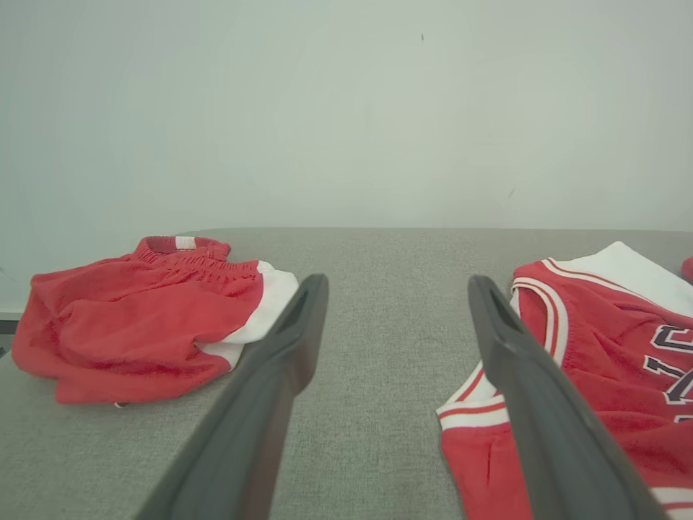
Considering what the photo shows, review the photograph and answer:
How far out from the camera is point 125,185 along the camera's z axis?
0.679m

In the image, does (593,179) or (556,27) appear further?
(593,179)

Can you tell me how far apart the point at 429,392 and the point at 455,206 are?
483mm

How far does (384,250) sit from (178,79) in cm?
46.3

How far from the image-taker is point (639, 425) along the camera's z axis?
0.173 meters

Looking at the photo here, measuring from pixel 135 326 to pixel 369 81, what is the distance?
0.497m

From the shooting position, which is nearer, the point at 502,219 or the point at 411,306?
the point at 411,306

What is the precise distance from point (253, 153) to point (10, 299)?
2.195 ft

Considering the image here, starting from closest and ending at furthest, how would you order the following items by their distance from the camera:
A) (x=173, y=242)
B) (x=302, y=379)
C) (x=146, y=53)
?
(x=302, y=379), (x=173, y=242), (x=146, y=53)

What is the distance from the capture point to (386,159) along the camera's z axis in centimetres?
61.7

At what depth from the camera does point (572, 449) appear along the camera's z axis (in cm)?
5.3

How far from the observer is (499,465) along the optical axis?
0.566 ft

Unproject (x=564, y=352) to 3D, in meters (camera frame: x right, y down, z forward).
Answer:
(0.155, 0.066, 0.227)

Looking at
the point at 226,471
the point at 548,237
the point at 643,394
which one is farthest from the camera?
the point at 548,237

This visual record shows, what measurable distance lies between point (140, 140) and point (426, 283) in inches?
22.85

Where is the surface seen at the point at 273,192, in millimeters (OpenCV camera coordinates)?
(-131, -125, 660)

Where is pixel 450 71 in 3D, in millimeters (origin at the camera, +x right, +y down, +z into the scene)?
(169, -306, 550)

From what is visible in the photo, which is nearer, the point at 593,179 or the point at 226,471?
the point at 226,471

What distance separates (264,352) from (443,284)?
0.906 feet

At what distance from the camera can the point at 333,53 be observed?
0.557 metres

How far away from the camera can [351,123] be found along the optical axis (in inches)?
23.56

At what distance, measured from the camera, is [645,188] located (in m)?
0.594

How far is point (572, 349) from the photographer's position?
0.228 metres
